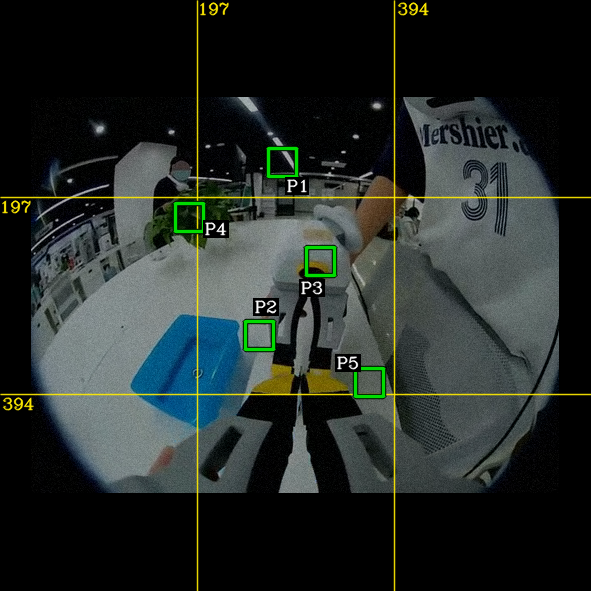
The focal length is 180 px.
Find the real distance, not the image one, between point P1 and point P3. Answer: About 5.948 metres, straight-line.
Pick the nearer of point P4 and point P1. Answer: The nearer one is point P4.
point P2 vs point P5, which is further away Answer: Point P2 is the farther one.
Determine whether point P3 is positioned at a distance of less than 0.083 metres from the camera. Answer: no
